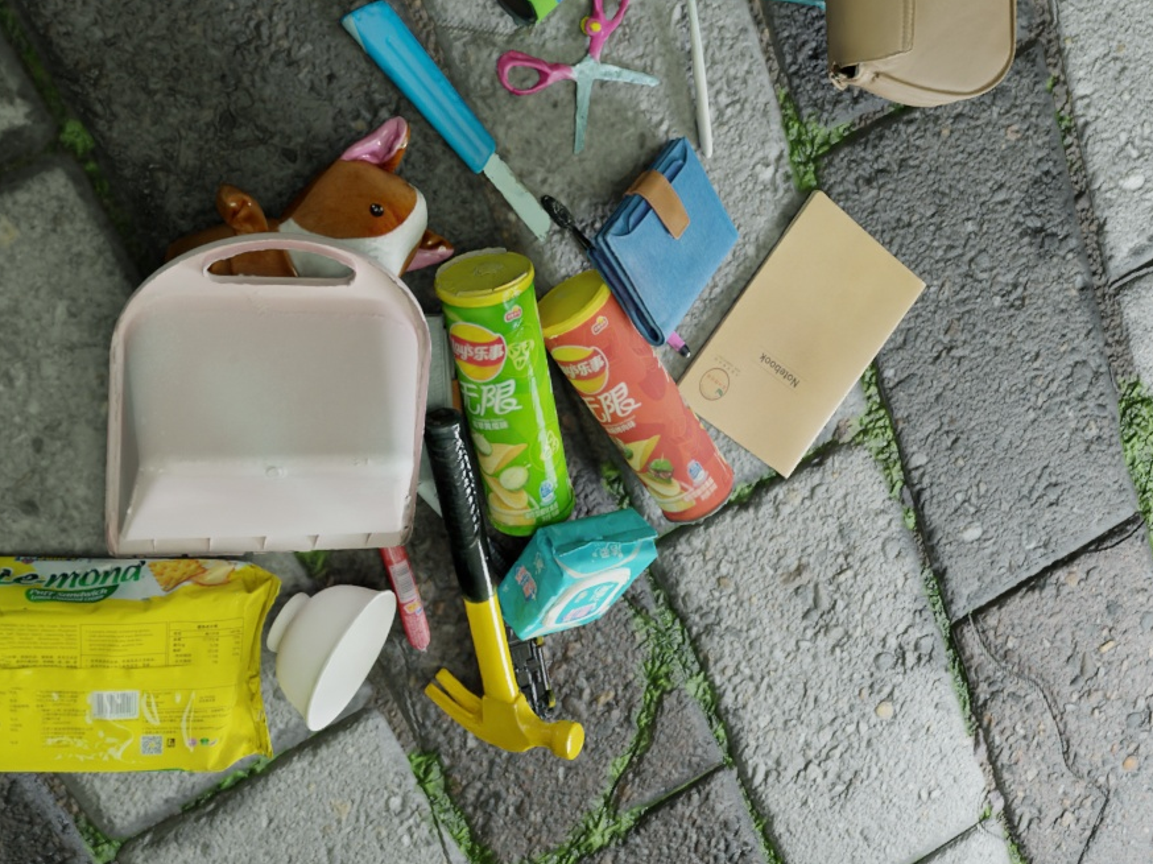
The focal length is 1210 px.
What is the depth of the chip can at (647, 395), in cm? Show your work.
Opposite edges: (554, 286), (714, 512)
True size parallel to the image plane ≈ 21.9 cm
Apparent size = √((714 - 554)² + (512 - 286)²) = 277 px
Distance = focal length · true size / apparent size = 1210 · 21.9 / 277 = 95.7 cm
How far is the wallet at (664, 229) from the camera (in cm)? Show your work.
Opposite edges: (685, 138), (654, 344)
True size parallel to the image plane ≈ 15.8 cm
Apparent size = √((685 - 654)² + (344 - 138)²) = 208 px
Distance = focal length · true size / apparent size = 1210 · 15.8 / 208 = 91.9 cm
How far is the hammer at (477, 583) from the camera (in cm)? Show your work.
Opposite edges: (431, 409), (565, 760)
True size parallel to the image plane ≈ 28.9 cm
Apparent size = √((565 - 431)² + (760 - 409)²) = 376 px
Distance = focal length · true size / apparent size = 1210 · 28.9 / 376 = 93.0 cm
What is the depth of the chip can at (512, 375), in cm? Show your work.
Opposite edges: (477, 249), (539, 527)
True size parallel to the image plane ≈ 21.3 cm
Apparent size = √((539 - 477)² + (527 - 249)²) = 285 px
Distance = focal length · true size / apparent size = 1210 · 21.3 / 285 = 90.4 cm
